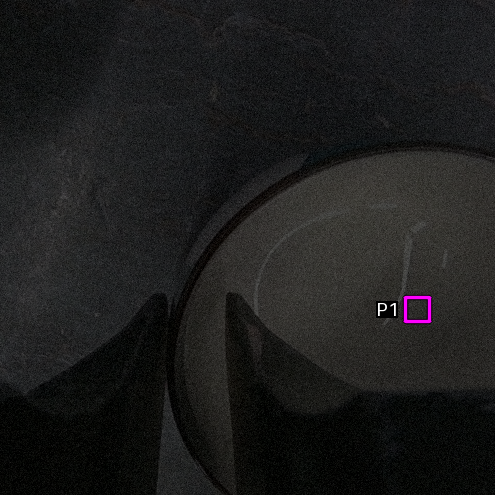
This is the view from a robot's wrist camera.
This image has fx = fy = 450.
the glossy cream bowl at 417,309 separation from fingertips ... 3.0in
